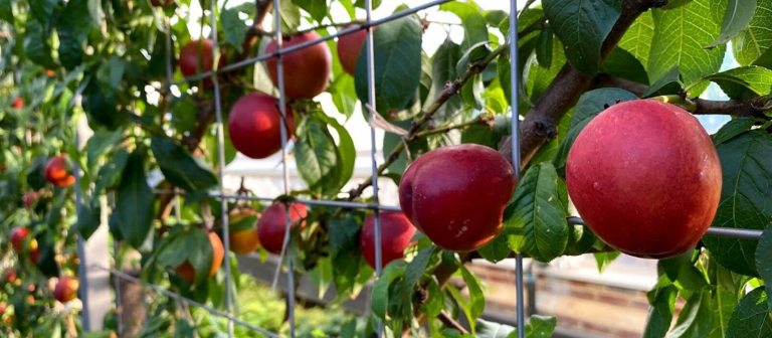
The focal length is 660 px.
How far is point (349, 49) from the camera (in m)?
0.722
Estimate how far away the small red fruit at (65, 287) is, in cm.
158.9
